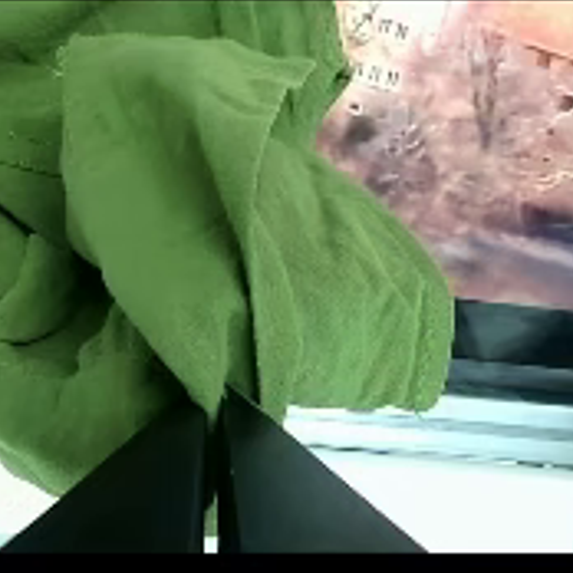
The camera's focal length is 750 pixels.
### What's the camera's distance to pixel (538, 449)? No need to be exact.
49 centimetres

### In this picture, how far from the camera is pixel (508, 116)? No need to be exact.
43 centimetres

### Pixel (541, 251) from pixel (545, 146), distance? No need to be exact.
6 centimetres

### depth of pixel (340, 133)
No need to be exact.
42 centimetres

### If you measured straight from pixel (508, 116) to pixel (535, 482) with a ruler, what would you get? No need to be exact.
23 centimetres

